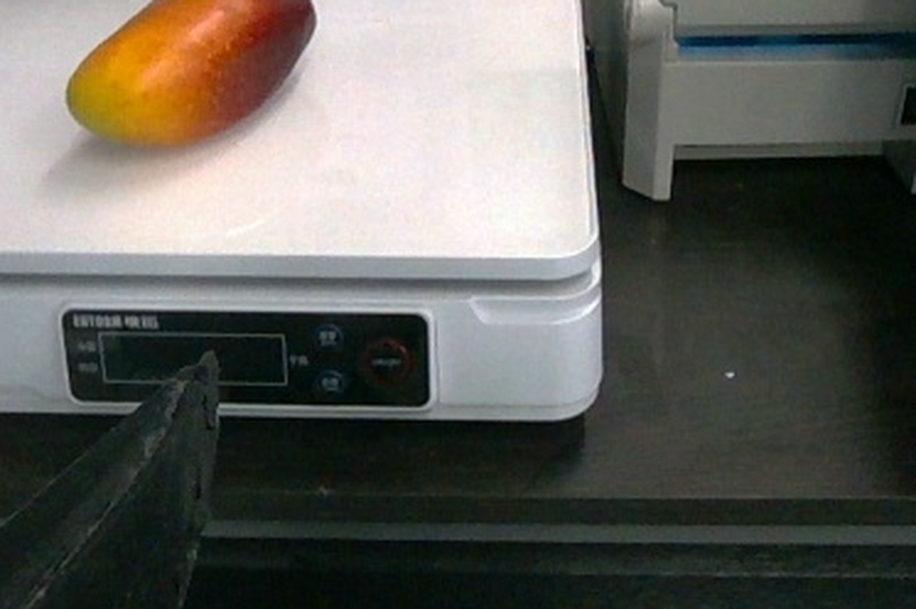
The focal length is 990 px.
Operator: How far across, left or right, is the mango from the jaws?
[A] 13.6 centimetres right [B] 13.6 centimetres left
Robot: B
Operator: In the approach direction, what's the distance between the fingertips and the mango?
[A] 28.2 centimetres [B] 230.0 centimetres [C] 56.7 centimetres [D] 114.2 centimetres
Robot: A
